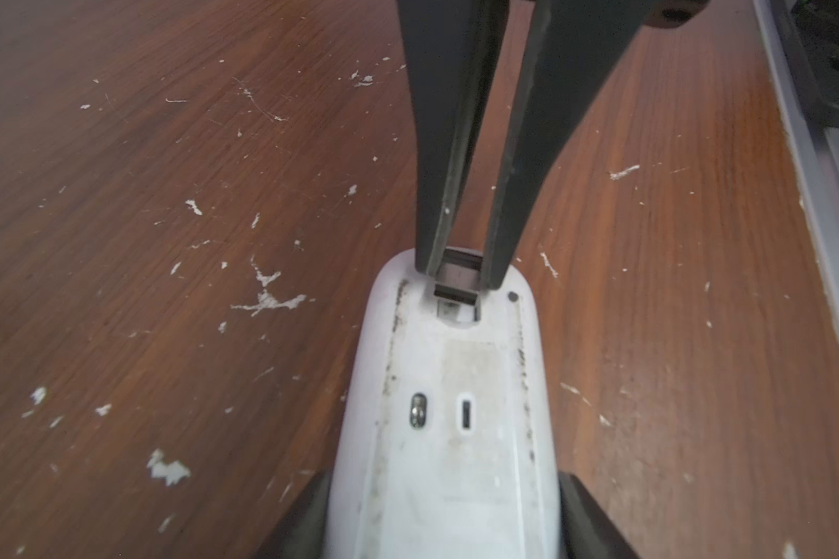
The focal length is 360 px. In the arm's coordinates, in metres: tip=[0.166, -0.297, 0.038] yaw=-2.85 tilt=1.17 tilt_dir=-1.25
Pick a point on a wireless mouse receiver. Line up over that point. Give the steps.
Wireless mouse receiver: at (455, 277)
Spot straight below the gripper: (444, 476)
Offset right in the image ≈ 0.005 m
Offset up in the image ≈ 0.048 m
Image right, in the arm's axes = (cos(yaw), sin(yaw)) = (cos(-2.85), sin(-2.85)) = (-0.958, -0.287)
Image up, in the arm's axes = (-sin(yaw), cos(yaw)) = (0.287, -0.958)
Move = offset right * image right + offset up * image up = 0.005 * (-0.958, -0.287) + 0.048 * (0.287, -0.958) = (0.009, -0.047) m
Target = tip + move = (0.166, -0.297) + (0.009, -0.047) = (0.175, -0.344) m
Distance to move = sqrt(0.009^2 + (-0.047)^2) = 0.048 m
Lined up already (within 0.02 m)? 0.048 >= 0.02, so no
